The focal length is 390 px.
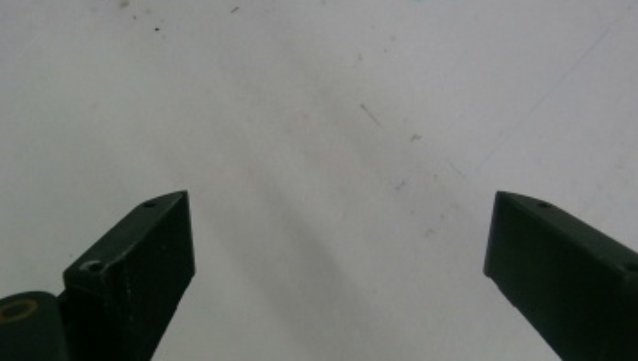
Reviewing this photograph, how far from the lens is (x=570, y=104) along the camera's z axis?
0.712 ft

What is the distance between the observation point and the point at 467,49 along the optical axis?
21.5 cm

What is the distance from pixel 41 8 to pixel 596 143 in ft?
0.979

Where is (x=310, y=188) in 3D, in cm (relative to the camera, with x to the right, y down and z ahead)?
(-0.5, 0.4, 19.3)

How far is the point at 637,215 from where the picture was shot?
0.691 feet

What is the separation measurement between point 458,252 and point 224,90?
0.471 ft

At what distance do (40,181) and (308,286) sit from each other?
138 millimetres

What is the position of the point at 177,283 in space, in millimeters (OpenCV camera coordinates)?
(-33, 24, 89)

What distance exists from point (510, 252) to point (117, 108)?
182mm

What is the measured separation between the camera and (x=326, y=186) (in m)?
0.194

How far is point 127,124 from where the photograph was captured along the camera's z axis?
188 millimetres

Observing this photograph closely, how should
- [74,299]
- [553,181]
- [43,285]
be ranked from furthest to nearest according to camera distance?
[553,181]
[43,285]
[74,299]

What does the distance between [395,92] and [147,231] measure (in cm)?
16.0

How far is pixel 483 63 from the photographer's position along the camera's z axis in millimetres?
215

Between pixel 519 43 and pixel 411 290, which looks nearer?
pixel 411 290

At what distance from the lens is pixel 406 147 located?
7.96 inches

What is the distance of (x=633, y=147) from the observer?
0.217 m

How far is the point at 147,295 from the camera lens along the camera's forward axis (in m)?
0.074

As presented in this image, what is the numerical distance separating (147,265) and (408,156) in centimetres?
15.2

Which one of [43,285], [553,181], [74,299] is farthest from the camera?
[553,181]

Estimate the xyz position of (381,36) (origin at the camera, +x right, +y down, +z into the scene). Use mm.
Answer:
(33, -77, 211)

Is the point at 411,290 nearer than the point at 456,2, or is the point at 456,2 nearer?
the point at 411,290

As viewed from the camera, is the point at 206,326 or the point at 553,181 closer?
the point at 206,326
